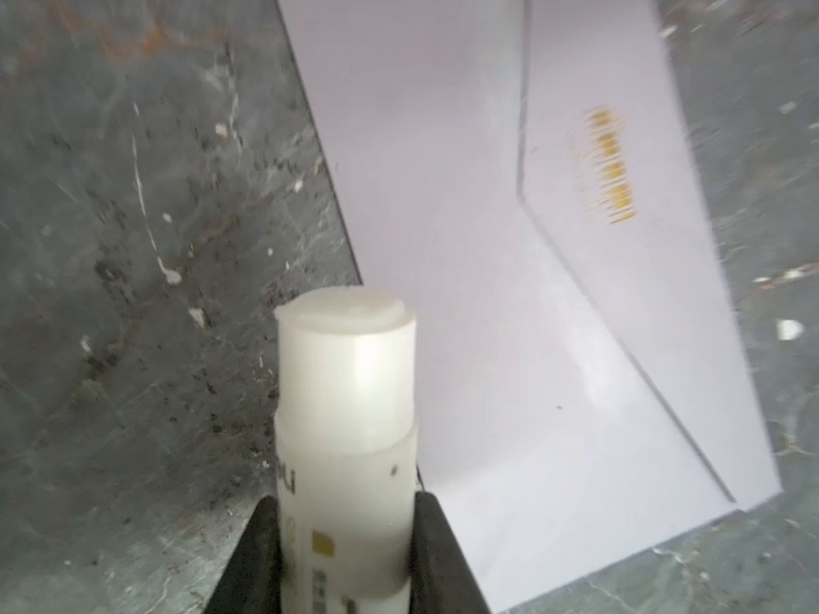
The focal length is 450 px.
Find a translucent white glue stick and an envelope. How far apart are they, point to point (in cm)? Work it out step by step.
Translucent white glue stick: at (346, 331), depth ≈ 6.9 cm
Envelope: at (471, 19), depth ≈ 13.0 cm
Offset in the image plane ≈ 8.5 cm
Depth offset = 13.0 − 6.9 = 6.1 cm
Total distance = √(offset in the image plane² + depth offset²) = √(8.5² + 6.1²) = 10.5 cm
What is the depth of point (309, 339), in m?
0.069
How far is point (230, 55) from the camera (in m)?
0.124
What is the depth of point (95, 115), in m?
0.121
